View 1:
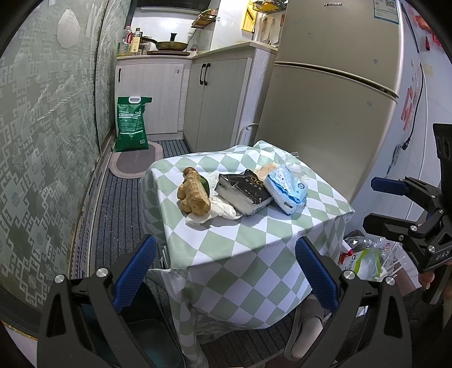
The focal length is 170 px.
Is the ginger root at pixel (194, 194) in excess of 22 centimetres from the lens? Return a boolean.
false
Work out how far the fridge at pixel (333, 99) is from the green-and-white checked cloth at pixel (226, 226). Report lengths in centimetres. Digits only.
36.7
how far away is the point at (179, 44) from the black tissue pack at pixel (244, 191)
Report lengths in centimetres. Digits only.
161.2
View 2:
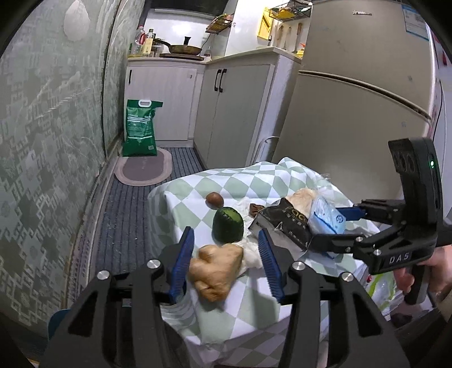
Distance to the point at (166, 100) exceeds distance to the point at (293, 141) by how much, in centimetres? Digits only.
65.2
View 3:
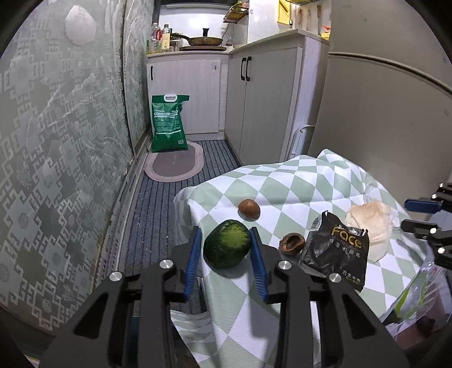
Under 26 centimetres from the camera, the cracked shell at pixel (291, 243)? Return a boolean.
true
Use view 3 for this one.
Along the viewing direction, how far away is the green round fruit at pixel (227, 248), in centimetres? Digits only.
10.1
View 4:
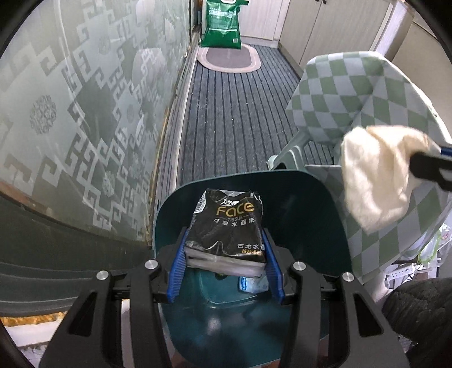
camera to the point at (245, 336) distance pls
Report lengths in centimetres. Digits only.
25.6
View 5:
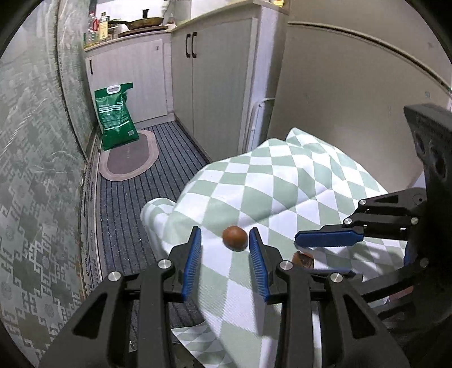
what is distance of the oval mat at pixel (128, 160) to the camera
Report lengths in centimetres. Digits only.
89.5
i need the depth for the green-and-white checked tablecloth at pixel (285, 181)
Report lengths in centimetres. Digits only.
17.8
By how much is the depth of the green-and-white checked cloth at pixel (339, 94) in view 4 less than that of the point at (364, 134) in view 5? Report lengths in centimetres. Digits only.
6.1
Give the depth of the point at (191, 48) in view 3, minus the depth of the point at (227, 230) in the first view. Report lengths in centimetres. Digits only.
73.8
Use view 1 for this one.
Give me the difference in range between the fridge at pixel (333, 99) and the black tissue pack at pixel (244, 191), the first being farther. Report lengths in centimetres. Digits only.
11.2
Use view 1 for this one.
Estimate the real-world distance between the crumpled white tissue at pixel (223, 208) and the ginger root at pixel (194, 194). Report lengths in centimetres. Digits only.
3.5
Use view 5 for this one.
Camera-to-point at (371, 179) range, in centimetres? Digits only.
19.1
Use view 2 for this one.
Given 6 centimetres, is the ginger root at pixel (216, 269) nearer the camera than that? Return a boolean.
false
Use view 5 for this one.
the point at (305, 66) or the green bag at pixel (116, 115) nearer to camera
point at (305, 66)
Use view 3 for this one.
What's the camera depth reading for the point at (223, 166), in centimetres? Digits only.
108.3
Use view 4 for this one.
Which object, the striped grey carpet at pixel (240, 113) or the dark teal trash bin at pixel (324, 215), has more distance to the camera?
striped grey carpet
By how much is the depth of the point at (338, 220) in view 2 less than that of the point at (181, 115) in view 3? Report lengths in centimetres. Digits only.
103.3
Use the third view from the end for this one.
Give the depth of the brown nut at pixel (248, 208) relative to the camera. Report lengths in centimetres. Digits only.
15.6
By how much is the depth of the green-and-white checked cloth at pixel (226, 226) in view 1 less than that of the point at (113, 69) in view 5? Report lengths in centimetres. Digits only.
57.2
